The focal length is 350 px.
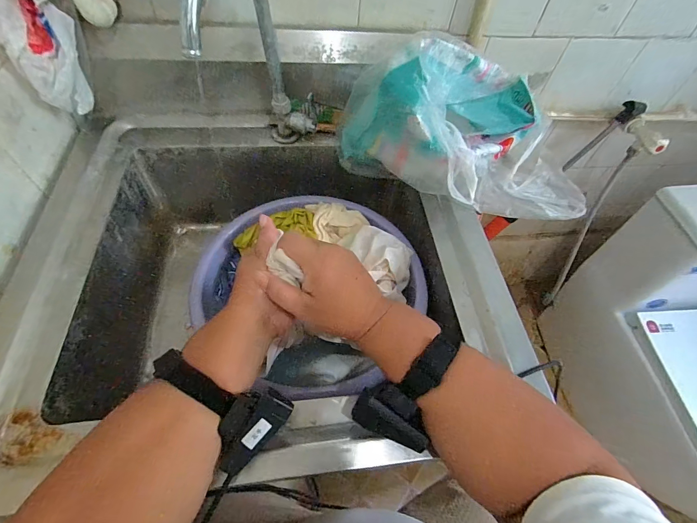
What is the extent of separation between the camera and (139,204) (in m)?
0.55

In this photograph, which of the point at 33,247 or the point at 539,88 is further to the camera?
the point at 539,88

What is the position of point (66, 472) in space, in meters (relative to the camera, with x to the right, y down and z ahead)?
(-0.205, 0.154, 0.252)

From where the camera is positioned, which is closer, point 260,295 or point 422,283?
point 260,295

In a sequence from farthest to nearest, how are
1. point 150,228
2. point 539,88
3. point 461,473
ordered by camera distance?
point 539,88
point 150,228
point 461,473

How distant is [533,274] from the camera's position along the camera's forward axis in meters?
1.20

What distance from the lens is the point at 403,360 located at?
30.5cm

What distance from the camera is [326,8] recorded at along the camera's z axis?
50.8 centimetres

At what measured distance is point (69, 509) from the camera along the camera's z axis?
0.769 ft

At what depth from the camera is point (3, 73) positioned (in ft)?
1.36

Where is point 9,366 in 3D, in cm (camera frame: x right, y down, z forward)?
(-33.8, 10.5, 34.7)

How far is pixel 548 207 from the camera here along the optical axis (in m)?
0.48

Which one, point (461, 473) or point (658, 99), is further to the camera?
point (658, 99)

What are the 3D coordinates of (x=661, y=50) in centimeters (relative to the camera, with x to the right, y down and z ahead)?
(55.7, -37.4, 61.4)

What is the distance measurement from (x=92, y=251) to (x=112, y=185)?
10.8 cm

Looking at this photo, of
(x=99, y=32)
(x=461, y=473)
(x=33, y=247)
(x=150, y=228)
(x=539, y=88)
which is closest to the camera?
(x=461, y=473)

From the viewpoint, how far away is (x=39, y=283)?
393 millimetres

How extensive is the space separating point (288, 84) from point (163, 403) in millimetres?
462

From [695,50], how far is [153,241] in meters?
1.02

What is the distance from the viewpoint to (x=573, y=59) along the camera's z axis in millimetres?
620

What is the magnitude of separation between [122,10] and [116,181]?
23.7 centimetres

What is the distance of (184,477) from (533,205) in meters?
0.51

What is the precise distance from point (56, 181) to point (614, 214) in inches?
49.75
